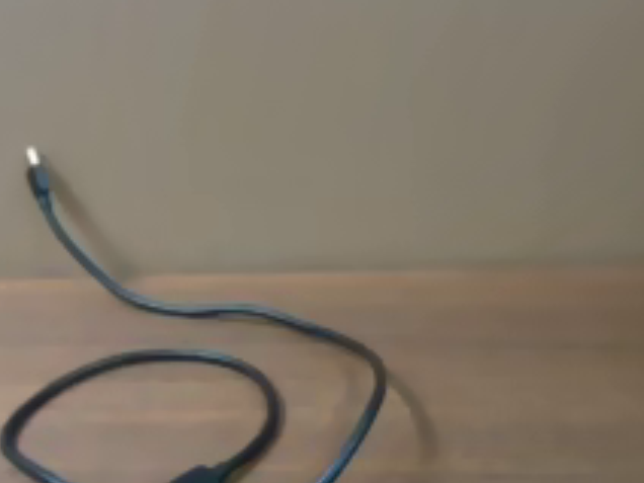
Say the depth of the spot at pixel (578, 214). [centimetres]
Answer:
61.1 cm.
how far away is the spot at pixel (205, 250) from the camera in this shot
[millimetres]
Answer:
Estimated at 654 mm.
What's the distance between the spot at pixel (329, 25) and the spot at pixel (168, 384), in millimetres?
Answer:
It's about 228 mm.
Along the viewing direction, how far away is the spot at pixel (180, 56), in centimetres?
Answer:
Somewhere near 60.6 cm.
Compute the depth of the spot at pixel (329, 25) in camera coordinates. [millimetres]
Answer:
About 587 mm.
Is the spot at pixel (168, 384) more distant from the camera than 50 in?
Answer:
no
